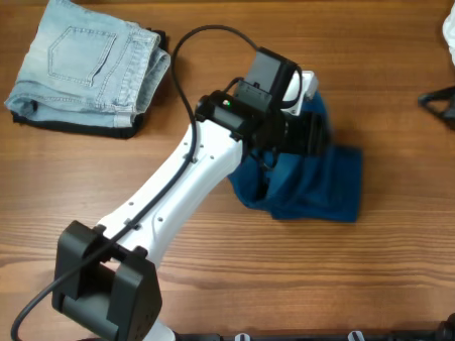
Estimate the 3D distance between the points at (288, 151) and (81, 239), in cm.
35.3
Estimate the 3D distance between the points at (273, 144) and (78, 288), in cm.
33.4
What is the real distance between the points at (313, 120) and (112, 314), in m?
0.386
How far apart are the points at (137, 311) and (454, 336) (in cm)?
48.7
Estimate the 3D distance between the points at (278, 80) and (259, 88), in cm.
3.1
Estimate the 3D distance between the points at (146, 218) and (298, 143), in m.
0.304
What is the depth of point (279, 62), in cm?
58.0
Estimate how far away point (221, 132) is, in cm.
52.3
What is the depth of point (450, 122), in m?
0.729
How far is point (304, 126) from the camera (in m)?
0.690
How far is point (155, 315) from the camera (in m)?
0.491
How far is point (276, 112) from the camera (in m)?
0.656
